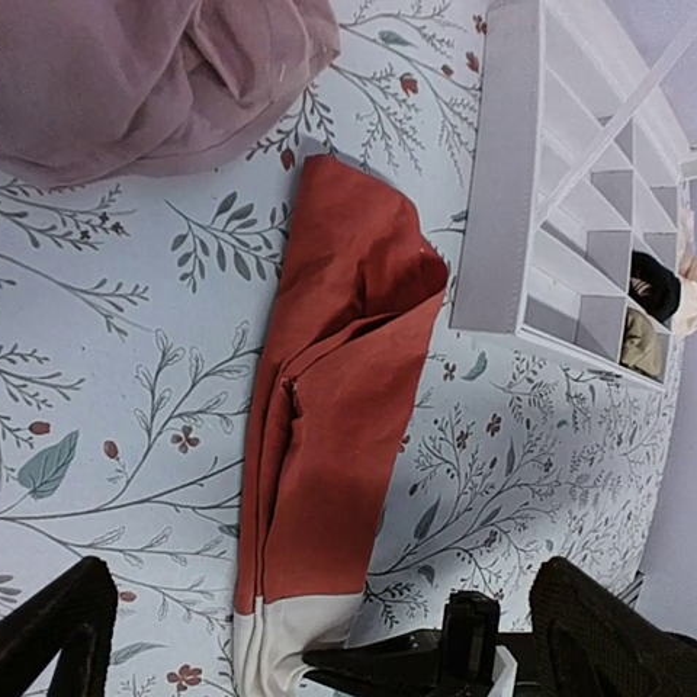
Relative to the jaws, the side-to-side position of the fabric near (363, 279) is 2 cm right.
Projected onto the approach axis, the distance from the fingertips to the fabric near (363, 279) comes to 17 cm.
